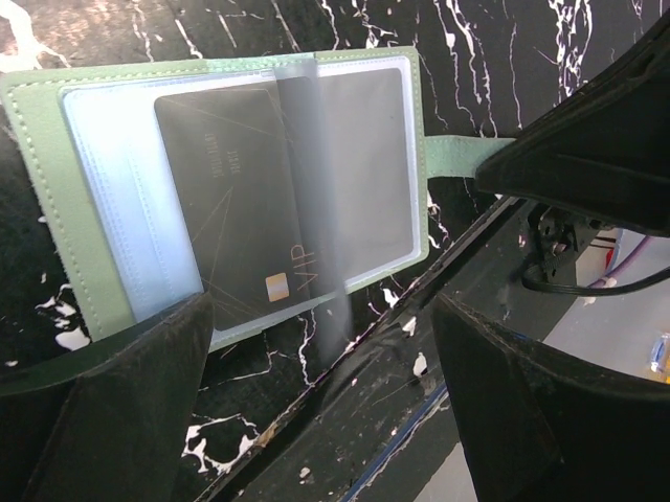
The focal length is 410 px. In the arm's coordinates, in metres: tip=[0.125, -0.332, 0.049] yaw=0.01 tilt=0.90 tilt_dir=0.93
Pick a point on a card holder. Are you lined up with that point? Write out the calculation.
Card holder: at (110, 178)
Spot straight below the gripper: (280, 286)
Gap right in the image ≈ -0.061 m
Gap up in the image ≈ 0.045 m
Image right, in the arm's axes = (cos(yaw), sin(yaw)) = (cos(0.01), sin(0.01)) = (1.000, 0.010)
Image up, in the arm's axes = (-sin(yaw), cos(yaw)) = (-0.010, 1.000)
Move = gap right · image right + gap up · image up = -0.061 · (1.000, 0.010) + 0.045 · (-0.010, 1.000) = (-0.061, 0.044) m
New position = tip + move = (0.125, -0.332) + (-0.061, 0.044) = (0.064, -0.288) m
Length of the move = √((-0.061)² + 0.044²) = 0.075 m
Lined up (within 0.02 m)? 0.075 ≥ 0.02, so no
